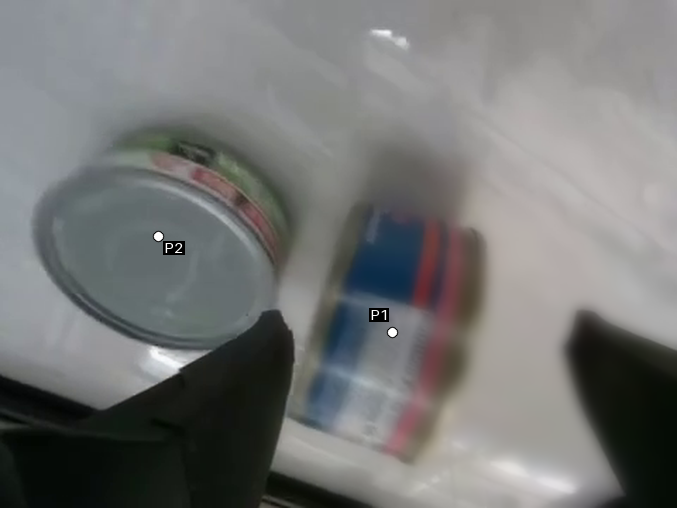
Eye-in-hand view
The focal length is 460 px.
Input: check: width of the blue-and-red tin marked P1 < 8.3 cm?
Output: yes
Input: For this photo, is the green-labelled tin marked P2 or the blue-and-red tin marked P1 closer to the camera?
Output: the blue-and-red tin
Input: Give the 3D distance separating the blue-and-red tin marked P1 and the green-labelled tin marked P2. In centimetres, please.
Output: 8.7 cm
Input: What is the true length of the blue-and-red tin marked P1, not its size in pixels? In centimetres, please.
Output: 6.4 cm
